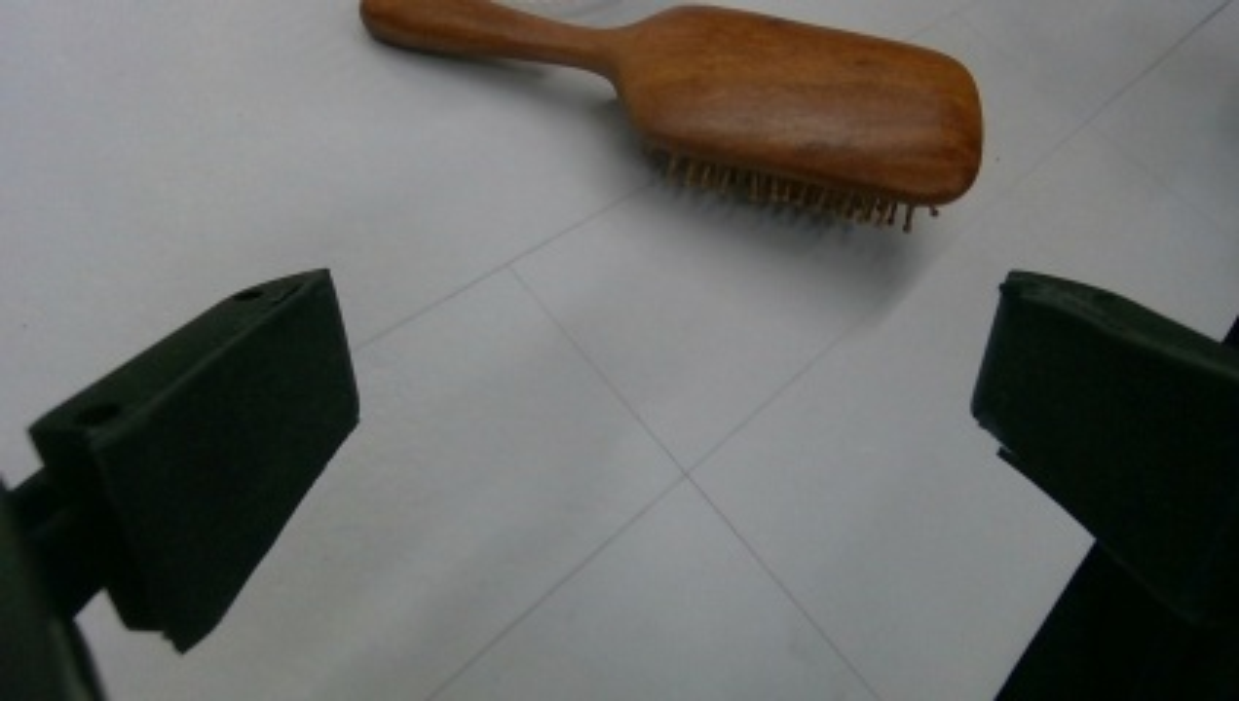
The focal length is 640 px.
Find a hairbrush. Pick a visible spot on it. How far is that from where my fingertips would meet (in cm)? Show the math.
Where the fingertips would meet: pixel (647, 323), depth ≈ 10.8 cm
Hairbrush: pixel (810, 118), depth ≈ 21.5 cm
Ahead = object depth − fingertip depth = 21.5 − 10.8 = 10.7 cm
Right of the fingertips ≈ 6.0 cm
Down from the fingertips ≈ -7.5 cm
Straight-line distance = √(ahead² + right² + down²) = √(10.7² + 6.0² + (-7.5)²) = 14.4 cm
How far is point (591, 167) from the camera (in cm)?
24.5
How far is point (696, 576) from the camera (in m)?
0.185
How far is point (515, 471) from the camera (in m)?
0.187
